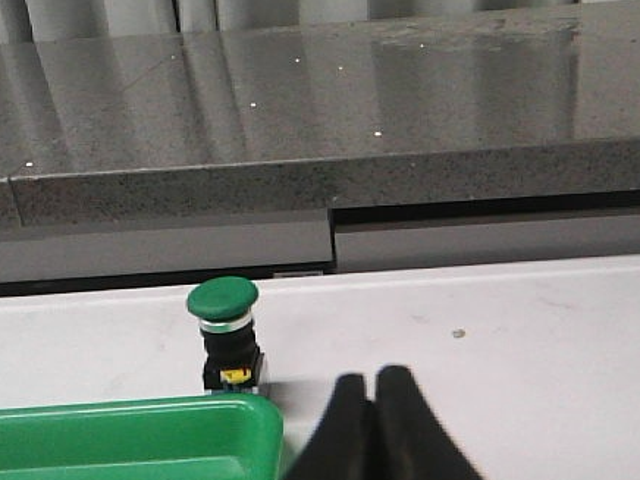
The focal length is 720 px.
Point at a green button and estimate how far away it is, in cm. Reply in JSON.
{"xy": [222, 298], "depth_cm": 38.7}
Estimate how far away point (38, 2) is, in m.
1.086
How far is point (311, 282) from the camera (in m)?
0.558
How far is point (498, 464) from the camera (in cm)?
37.1
